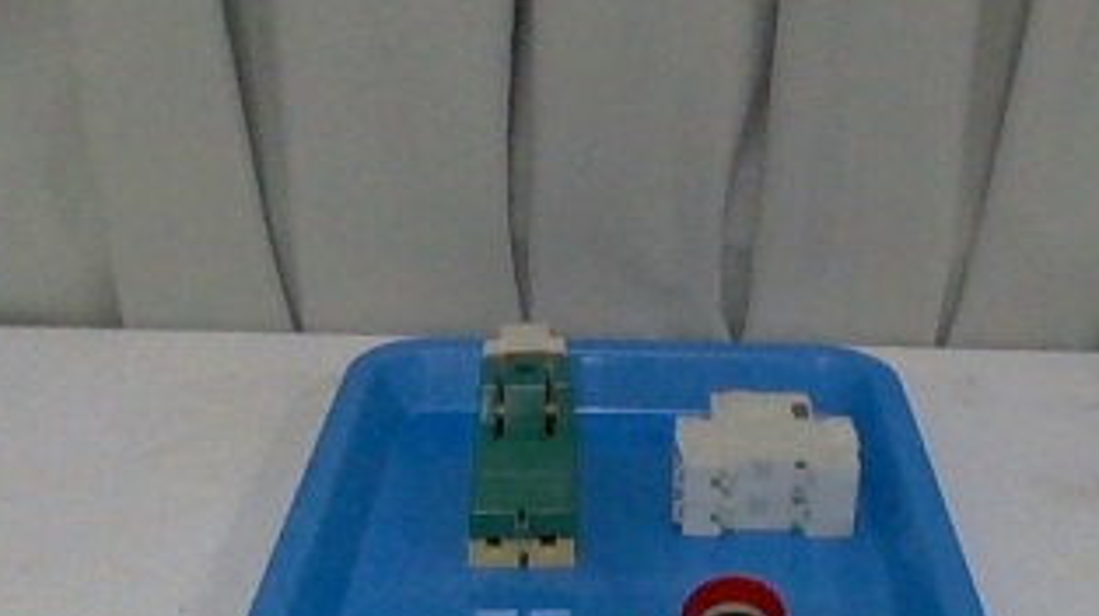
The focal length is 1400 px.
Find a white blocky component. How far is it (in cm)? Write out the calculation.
Pixel: (761, 460)
Edges: (677, 462), (859, 466)
Apparent size = √((859 - 677)² + (466 - 462)²) = 182 px
Real size ≈ 7.5 cm
Distance = focal length × real size / apparent size = 1400 × 7.5 / 182 = 57.7 cm
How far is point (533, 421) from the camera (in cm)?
60.4
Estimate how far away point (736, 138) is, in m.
0.677
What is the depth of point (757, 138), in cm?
68.5
